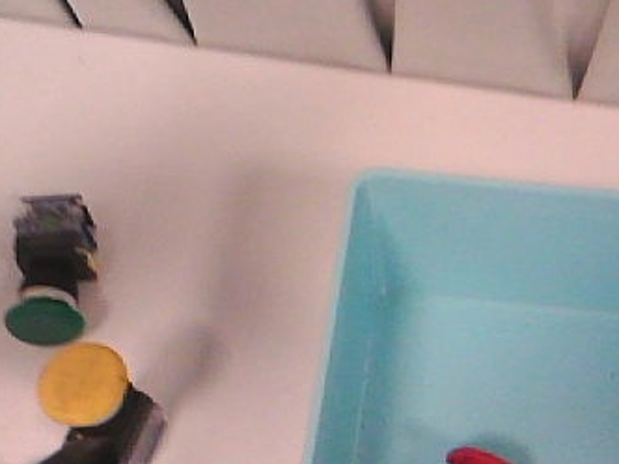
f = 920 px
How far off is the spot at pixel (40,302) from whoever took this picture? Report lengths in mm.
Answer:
485 mm
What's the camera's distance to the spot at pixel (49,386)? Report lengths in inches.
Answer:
16.0 in
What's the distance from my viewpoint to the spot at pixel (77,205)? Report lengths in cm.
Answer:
52.5 cm
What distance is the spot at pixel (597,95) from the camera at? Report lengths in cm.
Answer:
56.2 cm
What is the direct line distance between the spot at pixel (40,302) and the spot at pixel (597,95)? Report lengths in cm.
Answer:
34.6 cm
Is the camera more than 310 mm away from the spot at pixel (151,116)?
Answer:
yes
